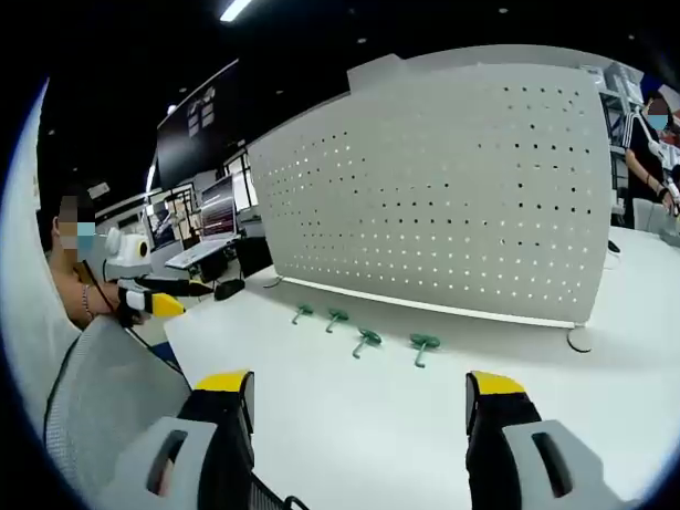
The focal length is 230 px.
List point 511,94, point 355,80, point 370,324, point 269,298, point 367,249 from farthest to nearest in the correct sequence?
point 355,80
point 269,298
point 367,249
point 370,324
point 511,94

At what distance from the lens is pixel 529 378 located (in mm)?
176

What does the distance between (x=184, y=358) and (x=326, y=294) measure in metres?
0.336

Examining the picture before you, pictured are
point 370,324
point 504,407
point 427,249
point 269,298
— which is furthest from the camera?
point 269,298

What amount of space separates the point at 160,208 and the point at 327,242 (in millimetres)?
5565

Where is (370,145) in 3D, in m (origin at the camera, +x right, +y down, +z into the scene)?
(0.046, -0.172, 0.335)

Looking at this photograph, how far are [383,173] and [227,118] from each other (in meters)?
0.631

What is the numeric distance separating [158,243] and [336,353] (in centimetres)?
508.2

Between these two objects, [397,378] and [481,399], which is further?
[397,378]

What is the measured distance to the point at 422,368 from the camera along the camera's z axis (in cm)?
25.3

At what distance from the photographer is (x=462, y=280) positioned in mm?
317

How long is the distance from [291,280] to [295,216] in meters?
0.194

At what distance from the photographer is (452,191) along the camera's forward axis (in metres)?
0.284

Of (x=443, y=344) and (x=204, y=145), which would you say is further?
(x=204, y=145)

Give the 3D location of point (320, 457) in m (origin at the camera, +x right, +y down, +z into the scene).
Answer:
(-0.024, 0.195, 0.163)

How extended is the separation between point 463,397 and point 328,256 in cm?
36.2

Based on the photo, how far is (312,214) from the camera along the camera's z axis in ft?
1.542

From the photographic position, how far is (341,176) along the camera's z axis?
393 mm

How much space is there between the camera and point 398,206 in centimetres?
34.6

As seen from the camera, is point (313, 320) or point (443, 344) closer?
point (443, 344)

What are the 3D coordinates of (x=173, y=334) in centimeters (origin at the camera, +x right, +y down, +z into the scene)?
(-41.0, 18.5, 43.7)

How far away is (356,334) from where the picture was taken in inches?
13.84

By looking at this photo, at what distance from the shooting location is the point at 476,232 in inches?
11.11
